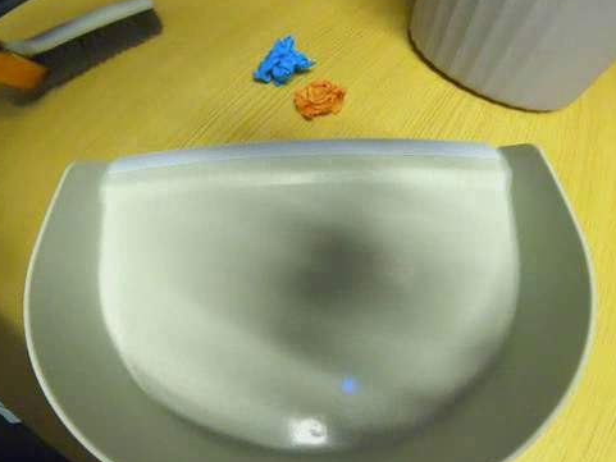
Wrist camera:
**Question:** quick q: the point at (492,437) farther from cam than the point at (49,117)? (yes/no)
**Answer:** no

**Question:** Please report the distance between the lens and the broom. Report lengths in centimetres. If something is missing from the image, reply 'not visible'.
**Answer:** 29.3

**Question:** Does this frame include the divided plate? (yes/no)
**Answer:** no

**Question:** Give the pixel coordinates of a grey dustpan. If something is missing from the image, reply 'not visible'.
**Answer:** (311,309)

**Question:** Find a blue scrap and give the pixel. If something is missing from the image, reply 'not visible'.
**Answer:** (284,59)

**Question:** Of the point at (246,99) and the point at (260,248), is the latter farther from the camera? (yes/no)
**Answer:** no

